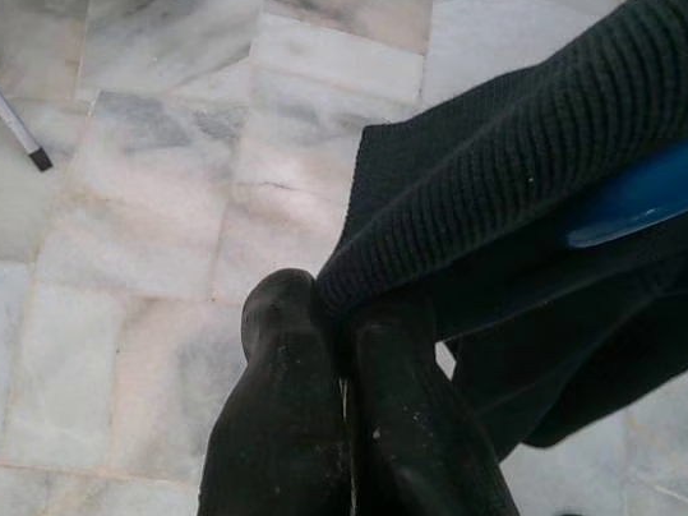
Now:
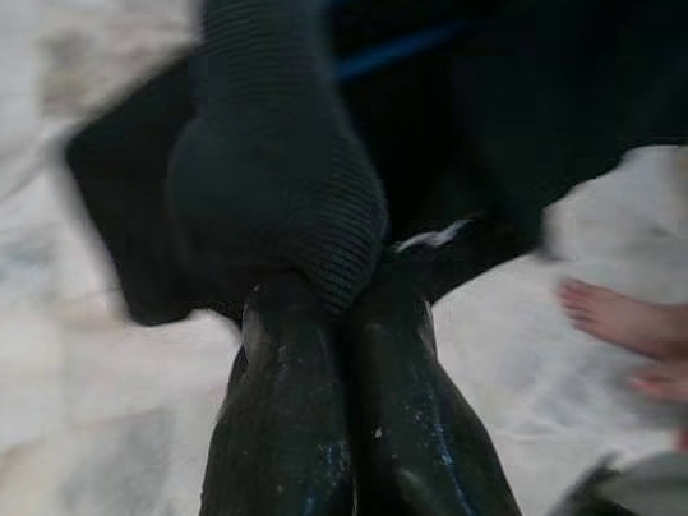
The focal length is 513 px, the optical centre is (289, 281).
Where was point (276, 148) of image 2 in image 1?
moved
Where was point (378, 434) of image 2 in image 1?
on the gripper
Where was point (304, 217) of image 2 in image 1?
moved
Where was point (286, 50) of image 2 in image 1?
moved
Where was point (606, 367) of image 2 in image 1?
out of view
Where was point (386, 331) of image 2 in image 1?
on the gripper
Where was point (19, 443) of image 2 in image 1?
[161, 296]
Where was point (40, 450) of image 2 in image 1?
[176, 308]
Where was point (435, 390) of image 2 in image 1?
on the gripper
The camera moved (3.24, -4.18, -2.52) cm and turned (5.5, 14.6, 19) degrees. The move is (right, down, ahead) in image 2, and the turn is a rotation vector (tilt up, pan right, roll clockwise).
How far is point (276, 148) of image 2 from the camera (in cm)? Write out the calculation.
Same point in image 1: it moved, so can't triangulate
Depth ≈ 9.1 cm
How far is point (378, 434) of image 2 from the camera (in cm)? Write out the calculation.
Same point in image 1: it moves with the camera, so can't triangulate
Depth ≈ 5.8 cm
